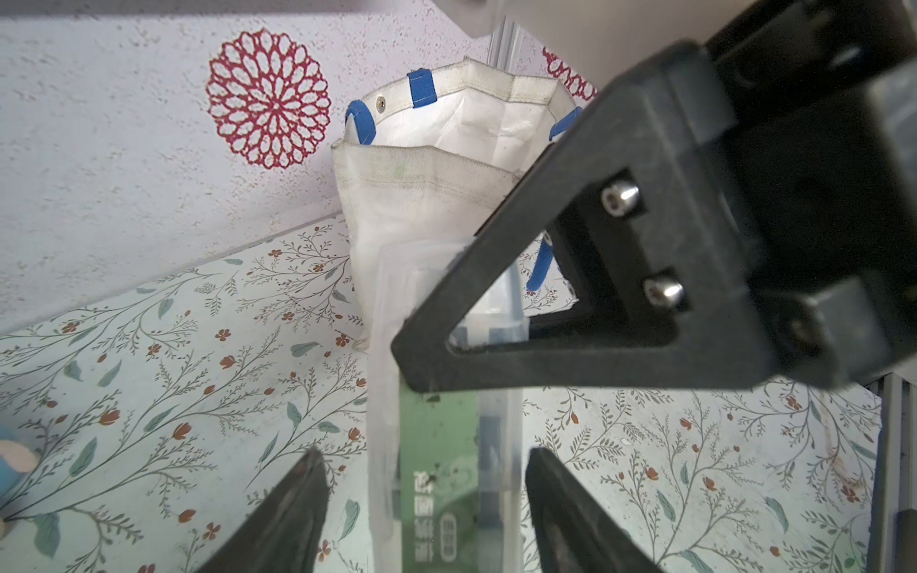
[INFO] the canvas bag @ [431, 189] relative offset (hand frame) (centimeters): 0 left, 4 up and 17 forward
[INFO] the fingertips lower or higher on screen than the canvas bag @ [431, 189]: lower
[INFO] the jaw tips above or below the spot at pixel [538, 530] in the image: above
